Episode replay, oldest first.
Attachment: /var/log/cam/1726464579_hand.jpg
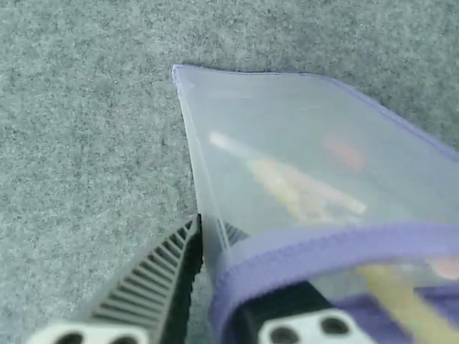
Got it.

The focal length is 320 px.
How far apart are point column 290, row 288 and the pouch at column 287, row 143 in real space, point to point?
About 0.135 m
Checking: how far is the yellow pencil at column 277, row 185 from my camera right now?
About 0.191 m
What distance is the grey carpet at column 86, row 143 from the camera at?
About 0.260 m
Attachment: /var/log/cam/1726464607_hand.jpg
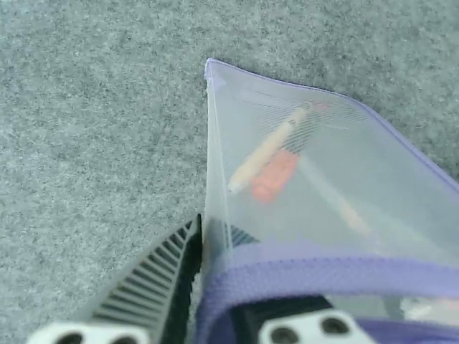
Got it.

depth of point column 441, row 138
About 0.287 m
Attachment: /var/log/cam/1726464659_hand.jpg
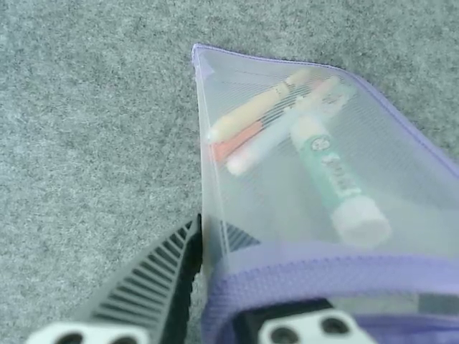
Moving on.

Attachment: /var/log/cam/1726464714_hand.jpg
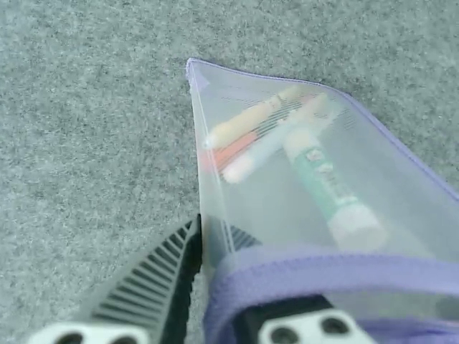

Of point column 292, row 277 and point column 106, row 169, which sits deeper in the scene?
Point column 106, row 169
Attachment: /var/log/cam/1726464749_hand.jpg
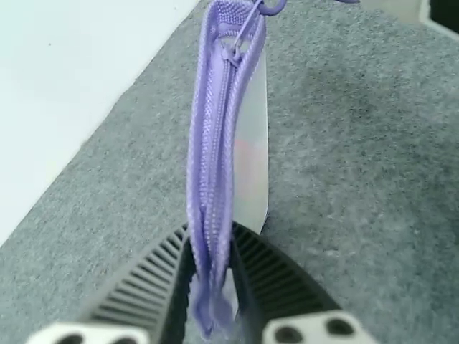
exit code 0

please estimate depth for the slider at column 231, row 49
About 0.122 m
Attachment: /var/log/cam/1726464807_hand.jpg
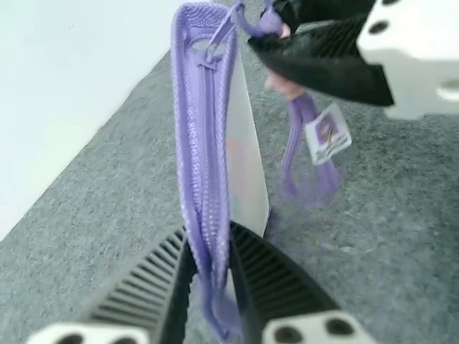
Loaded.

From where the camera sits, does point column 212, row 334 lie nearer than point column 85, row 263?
Yes
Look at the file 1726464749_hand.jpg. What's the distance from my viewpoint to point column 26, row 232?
About 0.444 m
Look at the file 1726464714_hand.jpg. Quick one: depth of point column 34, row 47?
About 0.251 m
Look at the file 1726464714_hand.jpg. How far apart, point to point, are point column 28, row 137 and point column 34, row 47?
About 0.070 m
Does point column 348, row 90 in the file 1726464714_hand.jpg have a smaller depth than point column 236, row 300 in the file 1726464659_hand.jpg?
No
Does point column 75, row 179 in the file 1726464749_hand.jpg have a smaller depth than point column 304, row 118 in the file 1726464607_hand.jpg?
No
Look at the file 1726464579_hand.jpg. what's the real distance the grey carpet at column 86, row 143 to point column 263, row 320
About 0.238 m
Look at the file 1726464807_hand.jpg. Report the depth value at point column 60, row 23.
About 0.435 m
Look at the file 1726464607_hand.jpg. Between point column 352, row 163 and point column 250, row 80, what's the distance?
About 0.105 m
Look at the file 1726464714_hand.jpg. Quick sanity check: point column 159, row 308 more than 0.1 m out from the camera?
No
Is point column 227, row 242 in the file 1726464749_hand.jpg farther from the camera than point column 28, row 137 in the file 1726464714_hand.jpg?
No
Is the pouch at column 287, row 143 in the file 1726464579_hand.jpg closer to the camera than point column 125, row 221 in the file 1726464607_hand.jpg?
Yes
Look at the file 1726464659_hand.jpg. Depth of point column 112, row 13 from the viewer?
About 0.247 m
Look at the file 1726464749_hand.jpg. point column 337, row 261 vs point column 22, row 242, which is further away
Point column 22, row 242
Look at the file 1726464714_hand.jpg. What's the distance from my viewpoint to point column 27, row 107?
About 0.248 m
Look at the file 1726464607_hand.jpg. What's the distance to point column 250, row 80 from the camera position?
About 0.260 m
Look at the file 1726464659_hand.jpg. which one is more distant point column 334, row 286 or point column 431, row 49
Point column 431, row 49
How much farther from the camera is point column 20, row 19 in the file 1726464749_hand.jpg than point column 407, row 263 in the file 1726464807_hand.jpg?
0.159 m
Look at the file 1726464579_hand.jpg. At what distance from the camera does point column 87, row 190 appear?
About 0.260 m
